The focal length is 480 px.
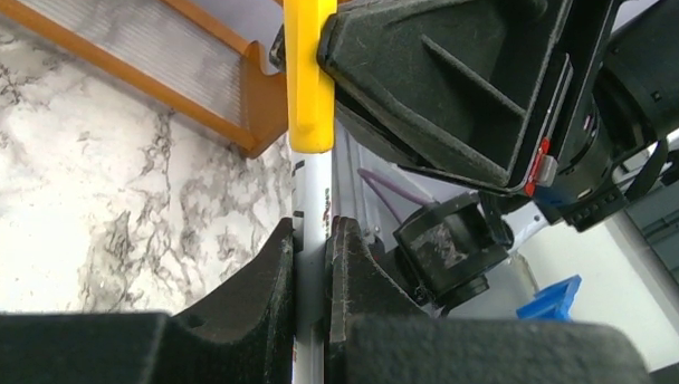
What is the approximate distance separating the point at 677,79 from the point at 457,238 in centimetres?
22.8

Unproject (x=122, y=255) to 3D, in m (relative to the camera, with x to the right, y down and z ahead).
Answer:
(-0.144, 0.042, 0.323)

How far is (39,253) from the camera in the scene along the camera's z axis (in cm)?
28.3

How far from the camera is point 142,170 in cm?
37.9

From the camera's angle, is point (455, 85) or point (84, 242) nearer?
point (455, 85)

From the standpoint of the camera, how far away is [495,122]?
0.153 m

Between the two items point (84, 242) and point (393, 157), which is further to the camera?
point (84, 242)

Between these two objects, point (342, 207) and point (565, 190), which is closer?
point (565, 190)

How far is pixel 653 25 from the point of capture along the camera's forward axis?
217mm

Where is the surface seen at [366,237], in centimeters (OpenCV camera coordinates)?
(3.2, 5.2, 57.1)

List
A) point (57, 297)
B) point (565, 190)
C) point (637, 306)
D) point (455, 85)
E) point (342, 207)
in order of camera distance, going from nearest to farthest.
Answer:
point (455, 85) → point (565, 190) → point (57, 297) → point (342, 207) → point (637, 306)

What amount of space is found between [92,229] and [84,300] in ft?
0.169

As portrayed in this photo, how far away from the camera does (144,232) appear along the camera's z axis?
0.347 m

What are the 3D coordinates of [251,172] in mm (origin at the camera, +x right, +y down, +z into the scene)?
(-88, -20, 487)

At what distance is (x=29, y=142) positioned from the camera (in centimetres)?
31.8

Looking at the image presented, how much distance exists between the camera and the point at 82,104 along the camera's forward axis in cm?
37.2

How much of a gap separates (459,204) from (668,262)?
2198 mm

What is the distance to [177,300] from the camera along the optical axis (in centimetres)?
33.5

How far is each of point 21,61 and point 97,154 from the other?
8.8 centimetres

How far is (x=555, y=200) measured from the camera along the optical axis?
0.850ft

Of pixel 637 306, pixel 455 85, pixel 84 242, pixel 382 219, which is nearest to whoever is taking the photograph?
pixel 455 85

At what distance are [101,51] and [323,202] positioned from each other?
0.349 m

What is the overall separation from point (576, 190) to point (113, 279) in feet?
0.911
